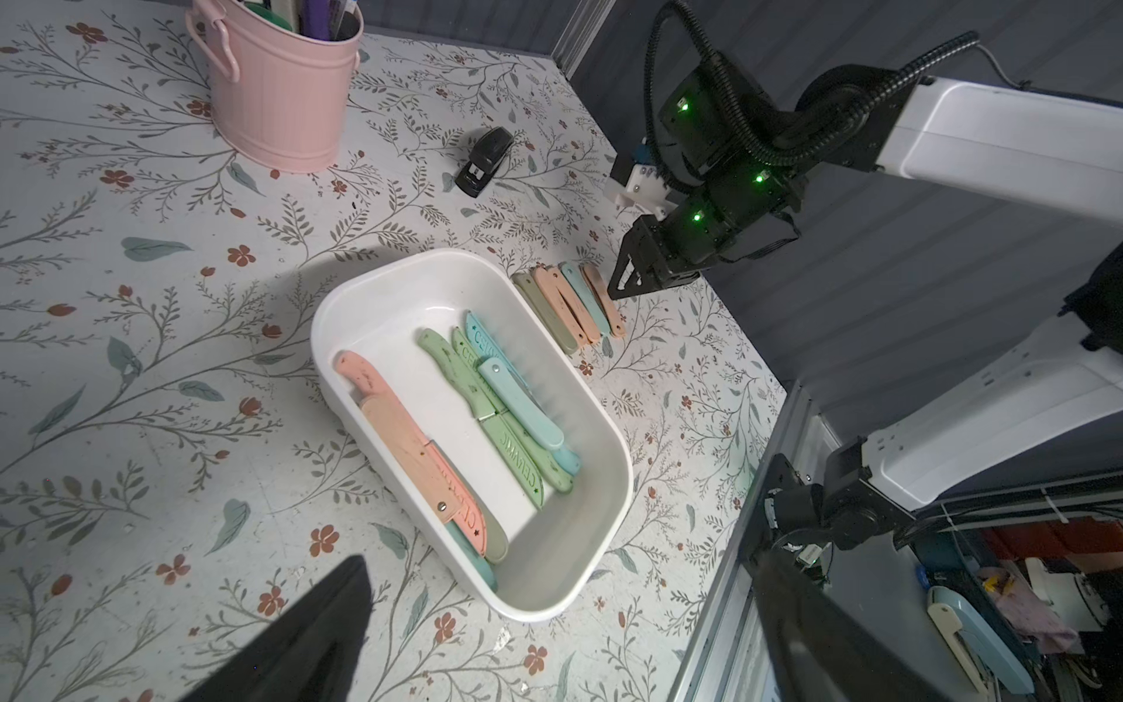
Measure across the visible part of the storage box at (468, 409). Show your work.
Physical size ≈ 24.5 cm
Edges: (368, 273), (589, 575)
Apparent size = √((589 − 368)² + (575 − 273)²) = 374 px
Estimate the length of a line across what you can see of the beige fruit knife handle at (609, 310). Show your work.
Physical size ≈ 10.2 cm
Edges: (586, 263), (622, 337)
Apparent size = √((622 − 586)² + (337 − 263)²) = 82 px
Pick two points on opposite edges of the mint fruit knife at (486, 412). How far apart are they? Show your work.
Physical size ≈ 16.4 cm
Edges: (426, 328), (542, 490)
Apparent size = √((542 − 426)² + (490 − 328)²) = 199 px
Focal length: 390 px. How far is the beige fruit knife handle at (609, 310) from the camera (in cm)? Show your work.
Depth = focal length × physical size / apparent size = 390 × 10.2 / 82 = 48.5 cm
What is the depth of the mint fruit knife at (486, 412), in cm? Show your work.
Depth = focal length × physical size / apparent size = 390 × 16.4 / 199 = 32.1 cm
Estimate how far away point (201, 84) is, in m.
0.325
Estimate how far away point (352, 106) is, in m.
0.408
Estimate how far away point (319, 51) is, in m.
0.270
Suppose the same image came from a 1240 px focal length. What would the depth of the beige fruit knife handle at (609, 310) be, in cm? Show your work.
Depth = focal length × physical size / apparent size = 1240 × 10.2 / 82 = 154.2 cm
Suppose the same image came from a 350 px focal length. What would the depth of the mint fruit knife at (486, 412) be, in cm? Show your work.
Depth = focal length × physical size / apparent size = 350 × 16.4 / 199 = 28.8 cm
